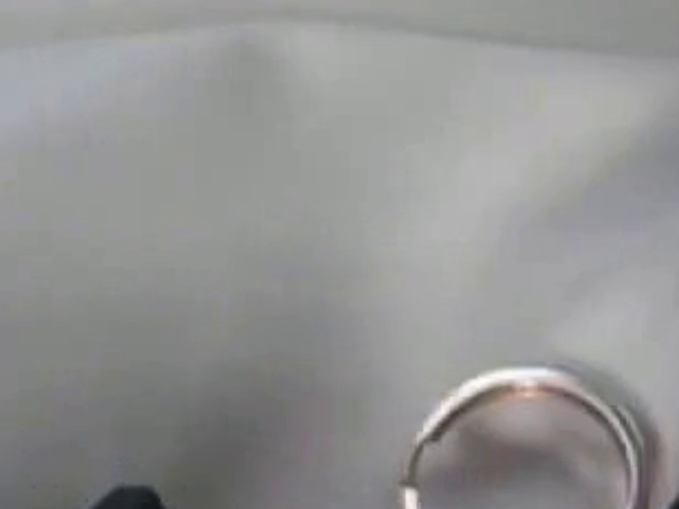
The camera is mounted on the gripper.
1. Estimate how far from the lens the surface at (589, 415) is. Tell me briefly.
Somewhere near 14.8 centimeters.
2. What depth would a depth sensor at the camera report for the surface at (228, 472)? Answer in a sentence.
I'd estimate 16.2 centimeters.
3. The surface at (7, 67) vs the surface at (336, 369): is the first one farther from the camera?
Yes.
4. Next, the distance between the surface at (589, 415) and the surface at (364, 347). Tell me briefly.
Estimated: 3.6 centimeters.
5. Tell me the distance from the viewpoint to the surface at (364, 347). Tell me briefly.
16.4 centimeters, roughly.
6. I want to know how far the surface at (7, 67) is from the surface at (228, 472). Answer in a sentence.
It comes to 8.8 centimeters.
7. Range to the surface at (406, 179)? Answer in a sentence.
The surface at (406, 179) sits about 17.3 centimeters away.
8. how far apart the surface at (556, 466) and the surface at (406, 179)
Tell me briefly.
~5.2 centimeters
